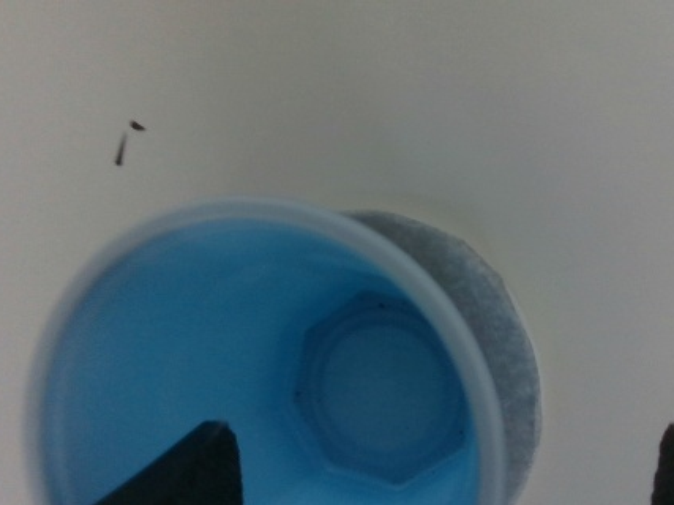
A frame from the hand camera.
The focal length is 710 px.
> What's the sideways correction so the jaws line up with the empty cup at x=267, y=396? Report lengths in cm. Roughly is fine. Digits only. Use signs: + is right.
-4
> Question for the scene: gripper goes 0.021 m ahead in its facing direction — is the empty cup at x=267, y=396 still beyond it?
yes
